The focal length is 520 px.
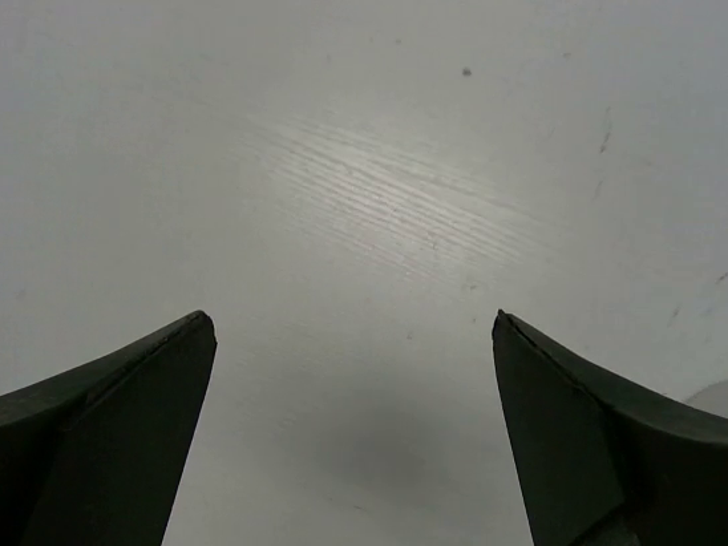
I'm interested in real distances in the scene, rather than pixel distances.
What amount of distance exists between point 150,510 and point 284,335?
0.886ft

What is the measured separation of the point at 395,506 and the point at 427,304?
0.146m

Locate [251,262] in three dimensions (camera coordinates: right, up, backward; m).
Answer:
(-0.082, 0.008, -0.384)

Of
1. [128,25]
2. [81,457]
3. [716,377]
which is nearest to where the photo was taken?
[81,457]

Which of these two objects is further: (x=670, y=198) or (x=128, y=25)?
(x=128, y=25)

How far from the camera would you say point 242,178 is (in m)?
0.386

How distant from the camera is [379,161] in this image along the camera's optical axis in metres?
0.379

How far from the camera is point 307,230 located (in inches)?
15.02

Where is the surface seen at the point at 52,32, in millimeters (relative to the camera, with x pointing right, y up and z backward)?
(-241, 186, -401)

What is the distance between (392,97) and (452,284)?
14.4cm

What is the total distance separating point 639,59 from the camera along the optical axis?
0.366m

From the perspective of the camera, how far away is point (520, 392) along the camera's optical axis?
12.4cm

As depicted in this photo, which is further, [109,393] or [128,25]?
[128,25]

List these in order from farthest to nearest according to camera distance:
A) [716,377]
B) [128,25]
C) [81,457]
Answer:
[128,25]
[716,377]
[81,457]

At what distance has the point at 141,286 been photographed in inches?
15.38

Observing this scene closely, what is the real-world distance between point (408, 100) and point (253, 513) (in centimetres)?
32.2

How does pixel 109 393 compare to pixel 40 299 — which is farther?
pixel 40 299

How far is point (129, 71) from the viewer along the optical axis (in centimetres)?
39.6

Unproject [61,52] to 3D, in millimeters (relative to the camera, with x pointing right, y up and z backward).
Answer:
(-233, 170, -400)

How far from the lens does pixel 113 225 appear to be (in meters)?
0.394

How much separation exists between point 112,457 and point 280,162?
1.022ft

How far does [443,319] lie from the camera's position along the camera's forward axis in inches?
14.66

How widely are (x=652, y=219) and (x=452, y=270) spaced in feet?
0.481
